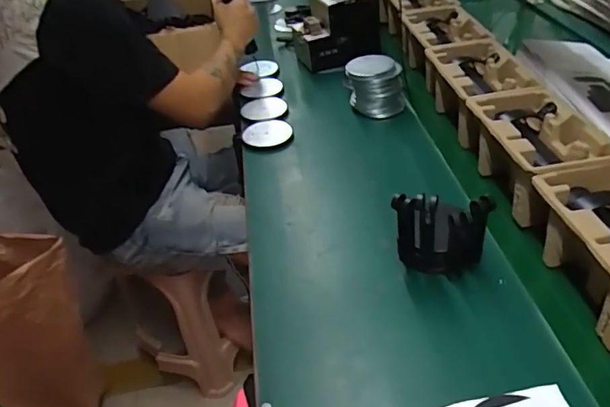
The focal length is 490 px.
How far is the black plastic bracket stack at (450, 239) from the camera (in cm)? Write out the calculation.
Edges: (390, 204), (496, 205)
Physical span ≈ 13.4 cm
Span in pixels = √((496 − 390)² + (205 − 204)²) = 106 px
Distance from the camera = focal length × physical span ÷ span in pixels = 490 × 13.4 ÷ 106 = 61.9 cm
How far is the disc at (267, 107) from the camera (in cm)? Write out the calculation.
Edges: (240, 113), (287, 105)
Physical span ≈ 10.5 cm
Span in pixels = √((287 − 240)² + (113 − 105)²) = 48 px
Distance from the camera = focal length × physical span ÷ span in pixels = 490 × 10.5 ÷ 48 = 107.2 cm
